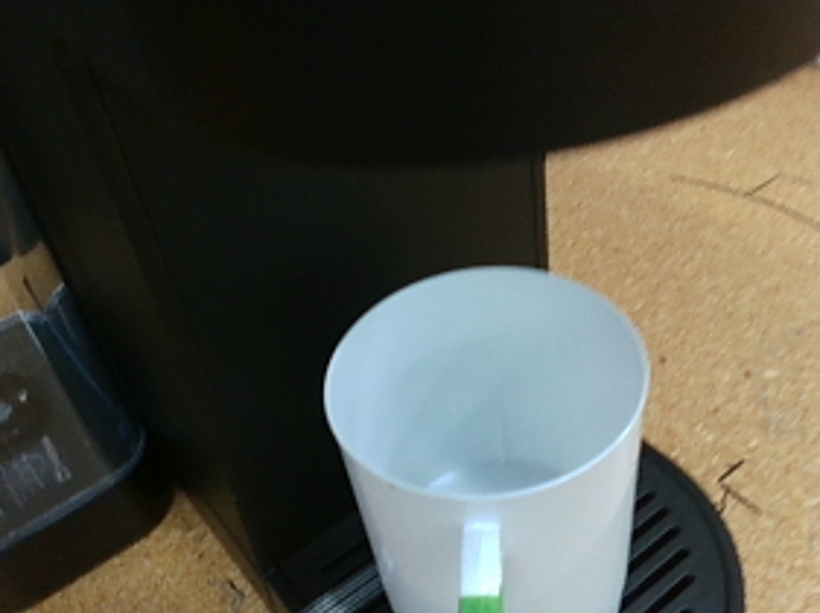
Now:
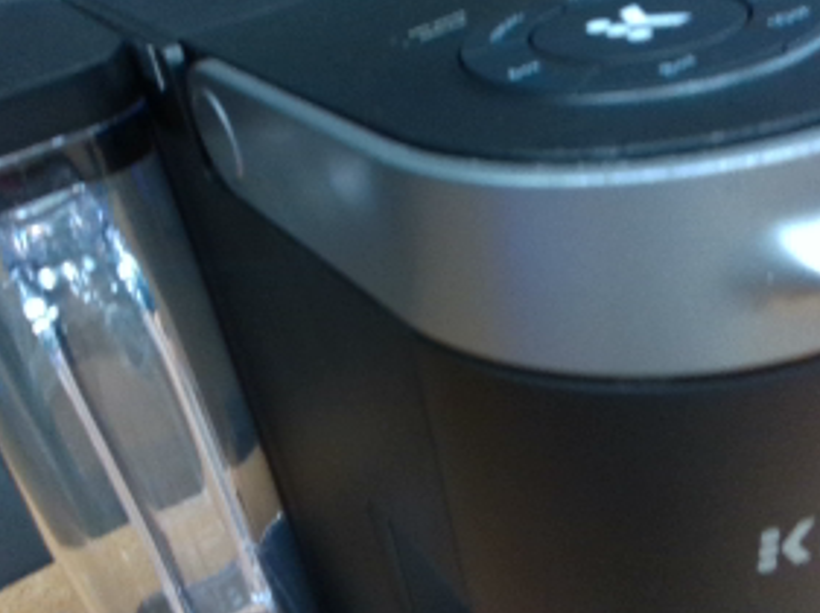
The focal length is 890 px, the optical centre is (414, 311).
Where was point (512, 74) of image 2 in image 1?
out of view
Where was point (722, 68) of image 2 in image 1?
out of view
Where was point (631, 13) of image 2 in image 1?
out of view
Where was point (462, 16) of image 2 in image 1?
out of view
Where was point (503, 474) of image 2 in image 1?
out of view
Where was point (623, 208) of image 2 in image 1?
out of view
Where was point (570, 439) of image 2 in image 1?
out of view
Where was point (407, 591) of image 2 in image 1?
[142, 228]
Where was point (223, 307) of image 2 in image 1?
out of view
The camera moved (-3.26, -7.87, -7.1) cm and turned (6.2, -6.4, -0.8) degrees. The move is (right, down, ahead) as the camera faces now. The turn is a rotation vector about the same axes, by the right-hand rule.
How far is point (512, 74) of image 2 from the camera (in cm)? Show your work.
Match in image 1: out of view, so can't triangulate
Estimated depth ≈ 15.4 cm
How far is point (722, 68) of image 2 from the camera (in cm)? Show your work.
Match in image 1: out of view, so can't triangulate
Estimated depth ≈ 13.8 cm
